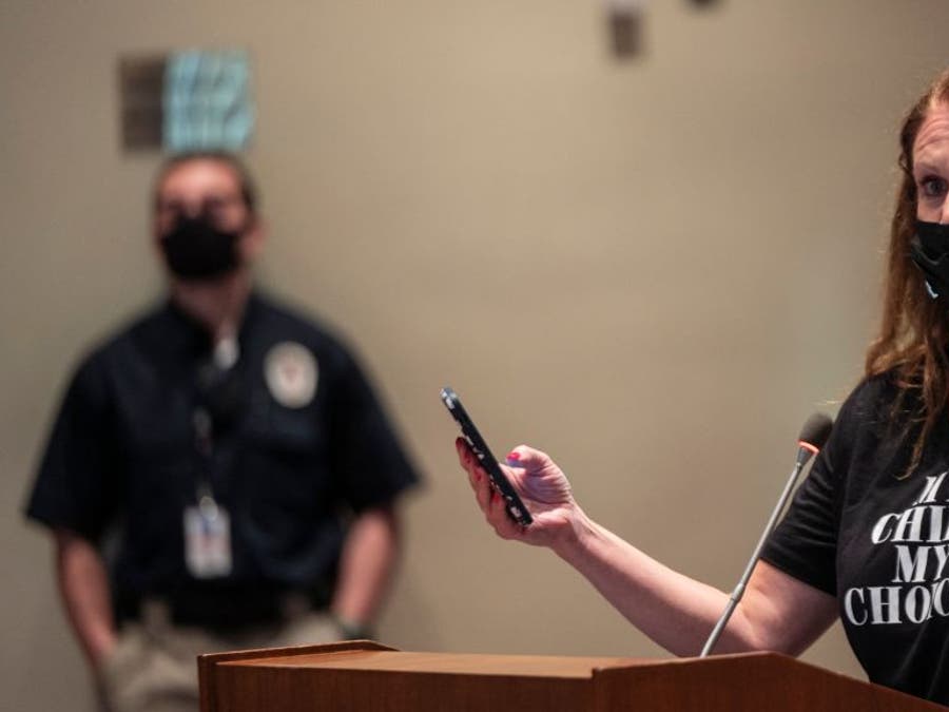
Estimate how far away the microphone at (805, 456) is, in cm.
493.9
